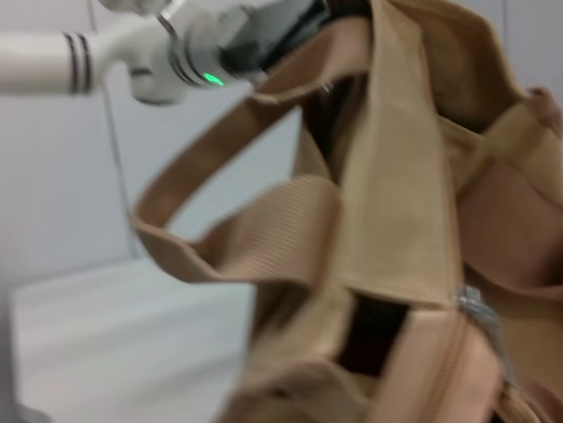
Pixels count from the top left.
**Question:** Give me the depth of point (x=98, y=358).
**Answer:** 0.65 metres

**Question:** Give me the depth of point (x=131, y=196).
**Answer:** 0.96 metres

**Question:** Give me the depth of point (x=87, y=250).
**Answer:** 0.94 metres

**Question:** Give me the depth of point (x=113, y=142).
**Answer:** 0.93 metres

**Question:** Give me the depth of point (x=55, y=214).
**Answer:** 0.91 metres

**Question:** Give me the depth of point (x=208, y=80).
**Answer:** 0.42 metres

